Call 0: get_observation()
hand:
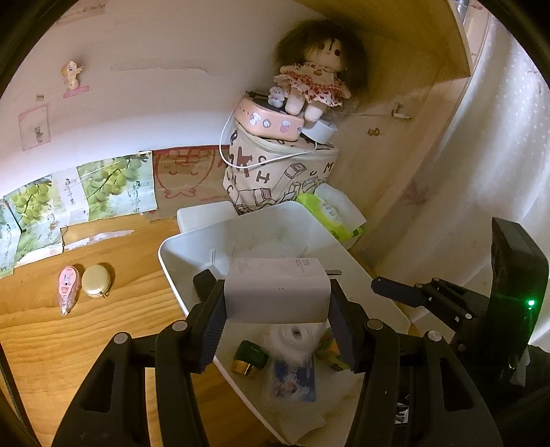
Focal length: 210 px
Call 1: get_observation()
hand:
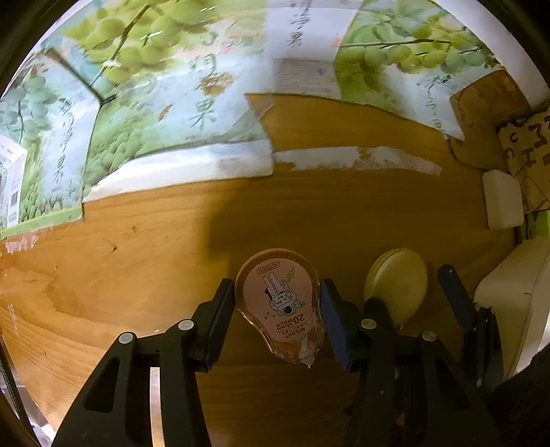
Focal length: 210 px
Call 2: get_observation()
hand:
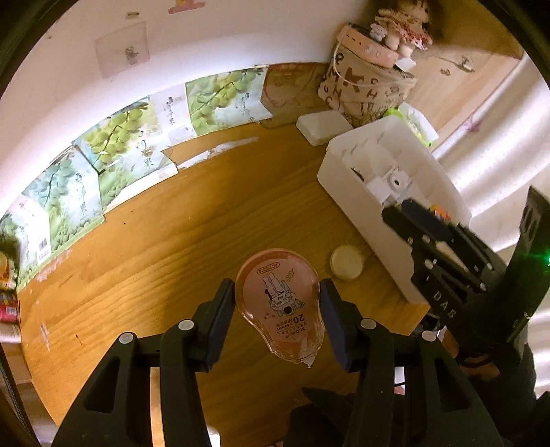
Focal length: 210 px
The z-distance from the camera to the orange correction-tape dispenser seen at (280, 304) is 10.7 centimetres.
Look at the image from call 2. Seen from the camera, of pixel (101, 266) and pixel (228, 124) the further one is pixel (228, 124).
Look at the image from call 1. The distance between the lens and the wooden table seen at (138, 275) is 11.7 centimetres.
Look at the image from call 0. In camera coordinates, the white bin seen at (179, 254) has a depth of 25.8 centimetres.
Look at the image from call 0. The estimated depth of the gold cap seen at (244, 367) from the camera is 20.7 centimetres.
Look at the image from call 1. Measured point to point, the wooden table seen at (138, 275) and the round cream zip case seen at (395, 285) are 17.0 centimetres apart.
